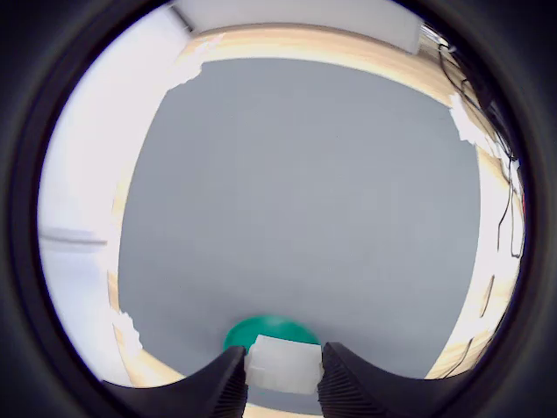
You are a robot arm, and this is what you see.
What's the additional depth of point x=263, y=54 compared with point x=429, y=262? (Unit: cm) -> 5.7 cm
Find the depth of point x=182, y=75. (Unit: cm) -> 24.4 cm
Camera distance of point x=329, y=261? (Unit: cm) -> 18.7 cm
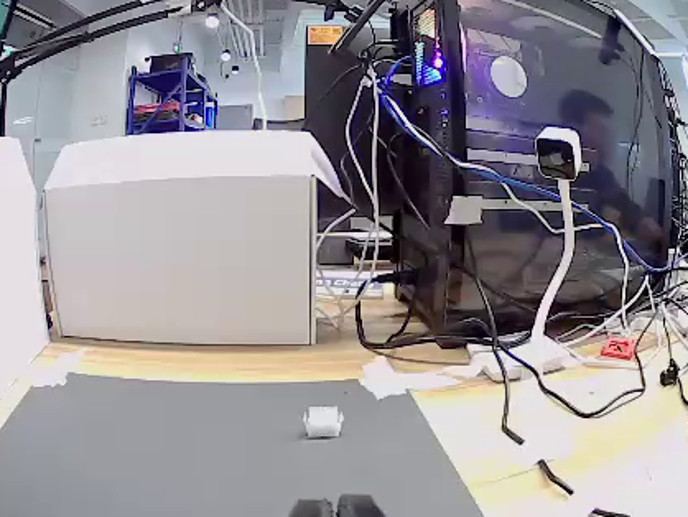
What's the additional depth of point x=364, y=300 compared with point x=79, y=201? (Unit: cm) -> 25.6 cm
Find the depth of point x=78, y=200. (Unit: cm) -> 44.4 cm
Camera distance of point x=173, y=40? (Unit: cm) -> 444.0 cm
